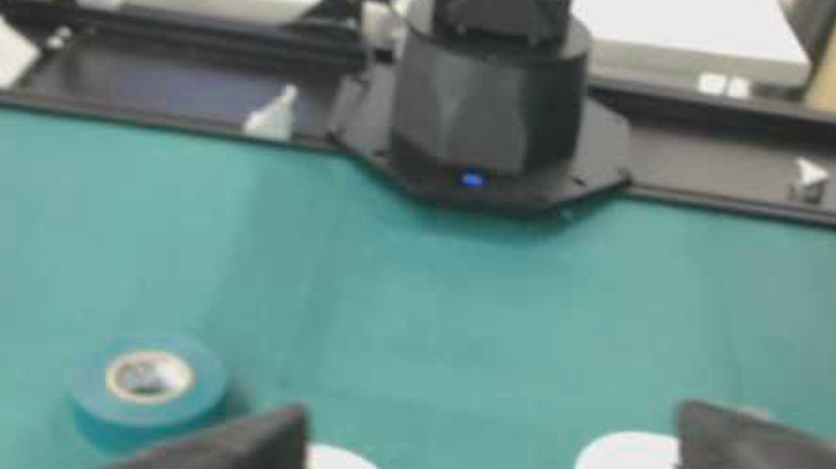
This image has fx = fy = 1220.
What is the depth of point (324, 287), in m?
0.671
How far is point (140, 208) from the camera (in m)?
0.703
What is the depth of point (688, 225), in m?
0.804
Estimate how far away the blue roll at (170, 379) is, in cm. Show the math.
Real size ≈ 7.1 cm
Edge pixels: (75, 409), (223, 363)
Size in the image = sqrt((223 - 75)^2 + (409 - 363)^2) = 155 px
Depth = focal length * real size / size in the image = 1220 * 7.1 / 155 = 55.9 cm
